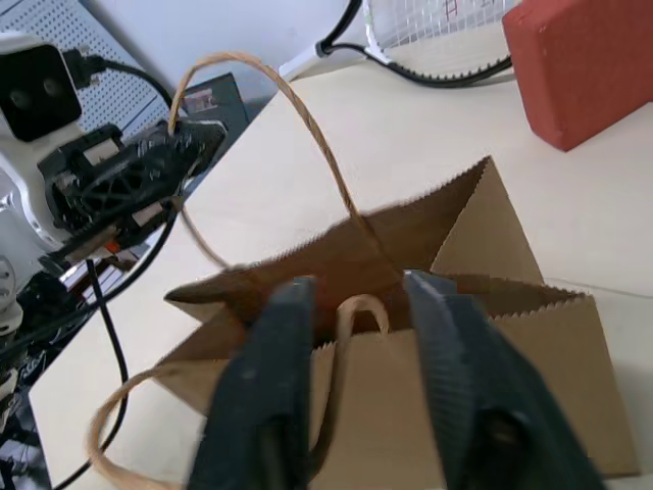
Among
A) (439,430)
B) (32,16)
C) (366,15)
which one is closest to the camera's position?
(439,430)

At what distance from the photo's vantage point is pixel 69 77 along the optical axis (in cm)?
20.3

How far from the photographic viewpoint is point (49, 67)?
0.193 meters

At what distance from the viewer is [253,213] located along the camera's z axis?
530 millimetres

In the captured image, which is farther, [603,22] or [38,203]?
[603,22]

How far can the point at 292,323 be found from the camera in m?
0.078

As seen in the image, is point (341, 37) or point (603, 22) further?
point (341, 37)

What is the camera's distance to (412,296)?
97 mm

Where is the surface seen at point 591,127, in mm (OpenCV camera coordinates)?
(219, -95, 323)

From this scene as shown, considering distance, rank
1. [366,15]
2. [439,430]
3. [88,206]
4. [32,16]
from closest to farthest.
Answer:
1. [439,430]
2. [88,206]
3. [366,15]
4. [32,16]

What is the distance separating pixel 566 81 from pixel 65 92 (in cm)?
33.7

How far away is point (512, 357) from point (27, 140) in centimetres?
22.5

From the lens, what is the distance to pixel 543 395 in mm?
63

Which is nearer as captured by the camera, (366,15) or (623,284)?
(623,284)

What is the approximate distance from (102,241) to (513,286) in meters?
0.174

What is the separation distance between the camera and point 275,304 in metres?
0.085

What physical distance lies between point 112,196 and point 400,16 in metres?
0.542

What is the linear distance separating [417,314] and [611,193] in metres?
0.269

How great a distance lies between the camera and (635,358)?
0.694 feet

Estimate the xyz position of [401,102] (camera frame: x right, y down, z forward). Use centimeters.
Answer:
(10.1, -18.1, 51.0)

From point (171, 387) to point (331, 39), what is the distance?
59.9 centimetres

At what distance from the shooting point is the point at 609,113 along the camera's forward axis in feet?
1.061

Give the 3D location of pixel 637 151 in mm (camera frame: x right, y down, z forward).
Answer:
(230, -68, 291)
